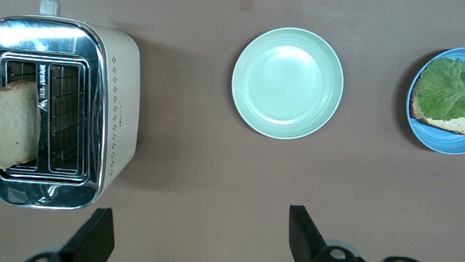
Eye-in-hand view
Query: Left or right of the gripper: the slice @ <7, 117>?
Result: left
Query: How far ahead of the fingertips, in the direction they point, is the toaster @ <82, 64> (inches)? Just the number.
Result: 8.0
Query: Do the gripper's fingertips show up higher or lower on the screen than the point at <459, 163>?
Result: lower
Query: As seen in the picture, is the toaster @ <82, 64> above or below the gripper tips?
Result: above
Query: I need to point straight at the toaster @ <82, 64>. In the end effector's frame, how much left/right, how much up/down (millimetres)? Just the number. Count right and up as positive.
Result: -160, 88
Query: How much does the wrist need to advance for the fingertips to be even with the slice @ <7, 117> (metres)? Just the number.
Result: 0.187
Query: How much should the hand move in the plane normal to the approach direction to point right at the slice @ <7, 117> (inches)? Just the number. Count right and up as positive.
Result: -9.6, 1.1
